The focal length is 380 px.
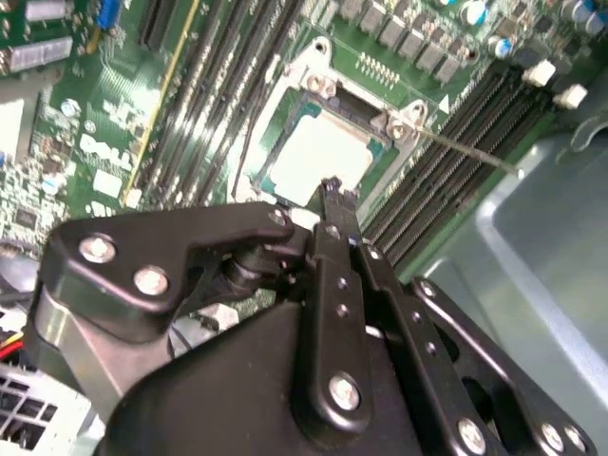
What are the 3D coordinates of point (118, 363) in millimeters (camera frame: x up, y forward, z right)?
(-24, 64, -31)

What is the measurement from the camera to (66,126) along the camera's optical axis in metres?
0.187

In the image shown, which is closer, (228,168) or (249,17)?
(249,17)

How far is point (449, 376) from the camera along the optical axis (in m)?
0.081

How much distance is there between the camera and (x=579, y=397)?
127 mm

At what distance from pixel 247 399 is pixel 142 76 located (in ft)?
0.537

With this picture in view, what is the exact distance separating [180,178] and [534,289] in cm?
17.8

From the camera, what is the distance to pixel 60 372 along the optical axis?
7.6 centimetres

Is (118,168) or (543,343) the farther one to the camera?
(118,168)

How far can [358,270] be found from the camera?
0.404 ft

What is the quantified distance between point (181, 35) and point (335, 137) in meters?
0.083

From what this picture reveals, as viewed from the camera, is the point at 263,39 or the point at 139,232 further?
the point at 263,39

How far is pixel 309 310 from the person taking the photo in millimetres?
83

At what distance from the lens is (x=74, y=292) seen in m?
0.065

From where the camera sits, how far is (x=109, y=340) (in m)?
0.067

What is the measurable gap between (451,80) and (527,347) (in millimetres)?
122

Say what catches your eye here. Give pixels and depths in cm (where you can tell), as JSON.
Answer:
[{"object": "thin wire lever", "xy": [470, 151]}, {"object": "cpu", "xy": [318, 153], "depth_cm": 18.7}]

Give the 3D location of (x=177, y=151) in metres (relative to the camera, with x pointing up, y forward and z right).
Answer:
(0.037, 0.191, -0.064)
